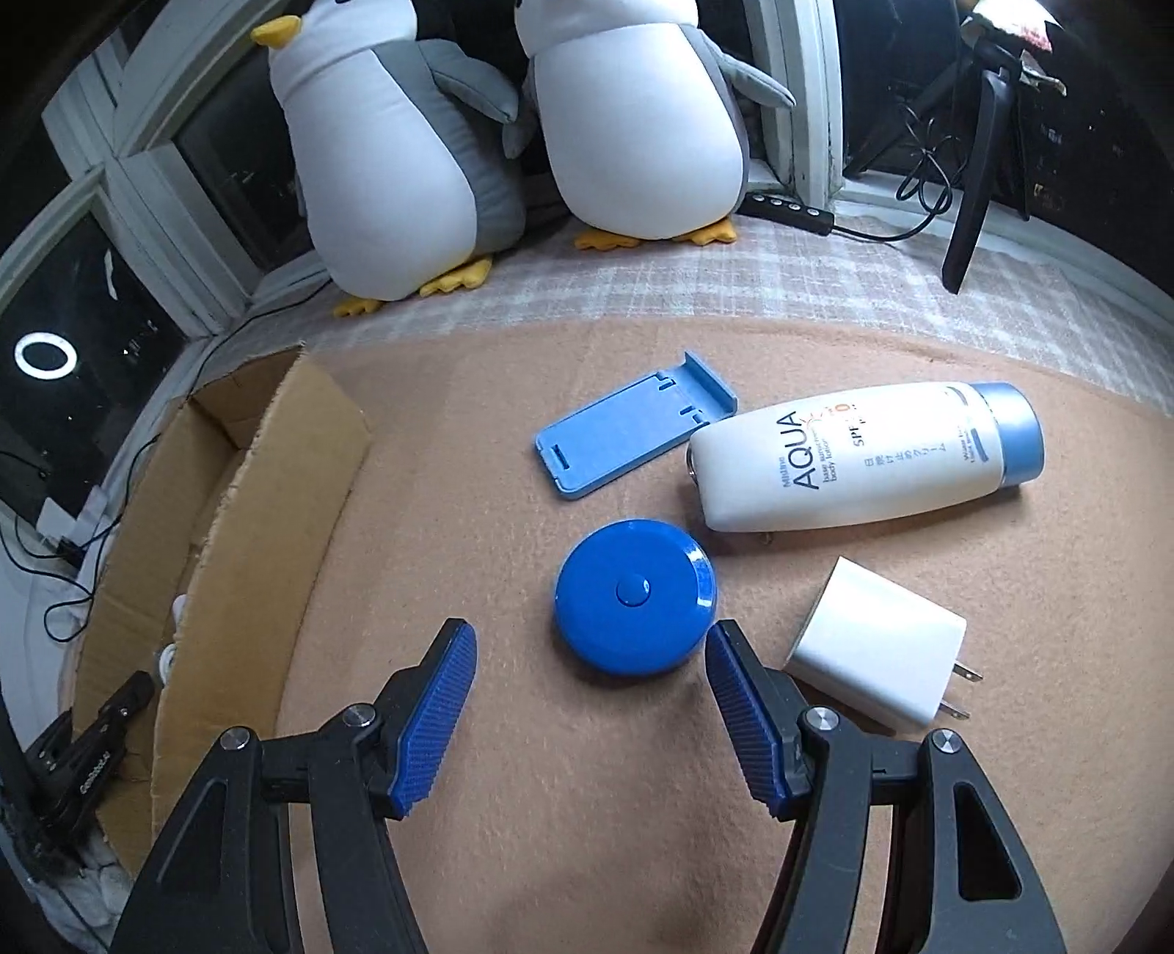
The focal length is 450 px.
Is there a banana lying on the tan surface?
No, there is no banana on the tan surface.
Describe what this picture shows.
A two-fingered gripper reaches over a tan surface holding a round blue object, a light blue holder, a white bottle and a white plug-in charger, with an open cardboard box to the left and two plush penguins by the windows behind.
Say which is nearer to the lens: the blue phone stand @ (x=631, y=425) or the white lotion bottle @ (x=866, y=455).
The white lotion bottle
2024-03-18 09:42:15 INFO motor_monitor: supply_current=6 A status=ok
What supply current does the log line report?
The log line reports a supply current of 6 A.
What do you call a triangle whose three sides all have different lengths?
It is called a scalene triangle.
